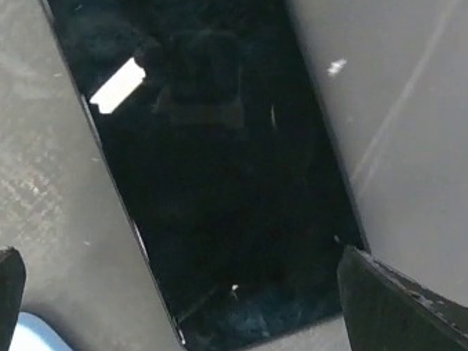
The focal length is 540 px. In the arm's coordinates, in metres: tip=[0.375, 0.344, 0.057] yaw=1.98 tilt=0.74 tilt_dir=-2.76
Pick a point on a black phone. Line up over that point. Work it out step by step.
Black phone: pixel (195, 108)
Going straight down, the gripper lands at: (179, 240)
Error right in the image ≈ 0.004 m
Error up in the image ≈ 0.043 m
Image right, in the arm's axes = (cos(yaw), sin(yaw)) = (cos(1.98), sin(1.98)) = (-0.398, 0.917)
Image up, in the arm's axes = (-sin(yaw), cos(yaw)) = (-0.917, -0.398)
Move = error right · image right + error up · image up = 0.004 · (-0.398, 0.917) + 0.043 · (-0.917, -0.398) = (-0.041, -0.013) m
Target = tip + move = (0.375, 0.344) + (-0.041, -0.013) = (0.334, 0.331) m
Length of the move = √((-0.041)² + (-0.013)²) = 0.043 m
Lined up already (within 0.02 m)? 0.043 ≥ 0.02, so no
